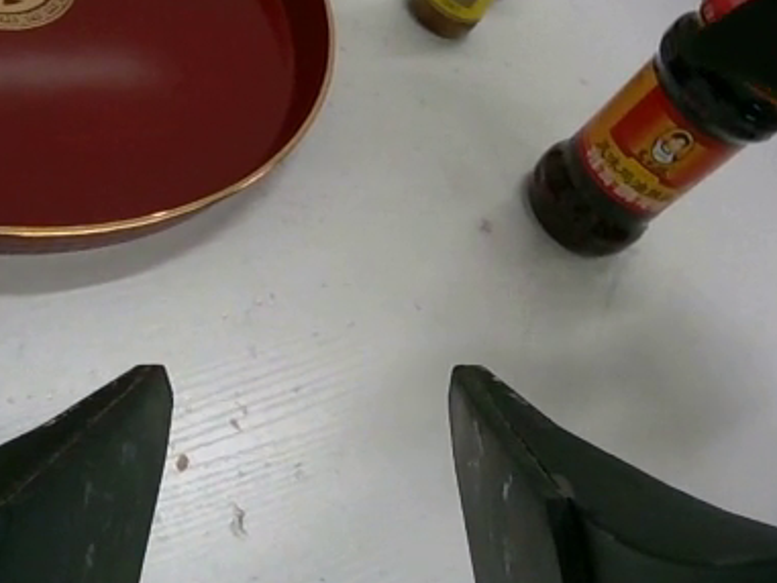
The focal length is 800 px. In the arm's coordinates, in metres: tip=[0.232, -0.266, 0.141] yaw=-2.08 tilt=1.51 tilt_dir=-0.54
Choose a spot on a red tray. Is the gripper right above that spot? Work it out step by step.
Red tray: pixel (68, 43)
Spot straight below the gripper: (136, 567)
Offset right in the image ≈ -0.061 m
Offset up in the image ≈ 0.205 m
Image right, in the arm's axes = (cos(yaw), sin(yaw)) = (cos(-2.08), sin(-2.08)) = (-0.487, -0.873)
Image up, in the arm's axes = (-sin(yaw), cos(yaw)) = (0.873, -0.487)
Move = offset right * image right + offset up * image up = -0.061 * (-0.487, -0.873) + 0.205 * (0.873, -0.487) = (0.209, -0.047) m
Goal = tip + move = (0.232, -0.266) + (0.209, -0.047) = (0.441, -0.313) m
Length of the move = sqrt(0.209^2 + (-0.047)^2) = 0.214 m
Lined up (within 0.02 m)? 0.214 >= 0.02, so no
